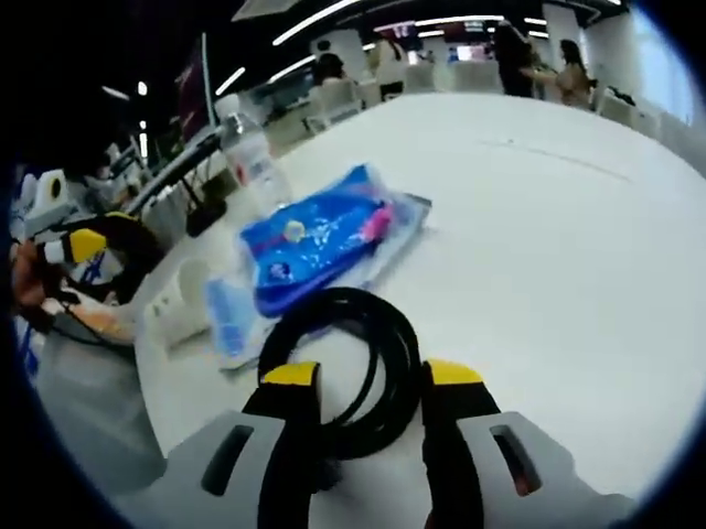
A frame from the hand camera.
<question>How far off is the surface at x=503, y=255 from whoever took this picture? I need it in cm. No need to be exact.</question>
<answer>About 16 cm</answer>
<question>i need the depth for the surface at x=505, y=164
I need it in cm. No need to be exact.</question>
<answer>About 24 cm</answer>
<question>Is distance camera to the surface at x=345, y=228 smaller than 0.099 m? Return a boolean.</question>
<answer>False</answer>
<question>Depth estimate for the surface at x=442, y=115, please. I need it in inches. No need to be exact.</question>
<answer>About 18 in</answer>
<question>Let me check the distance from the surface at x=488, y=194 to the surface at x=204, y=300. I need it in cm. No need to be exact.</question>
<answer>About 29 cm</answer>
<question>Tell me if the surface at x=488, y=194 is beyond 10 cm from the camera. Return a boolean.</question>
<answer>True</answer>
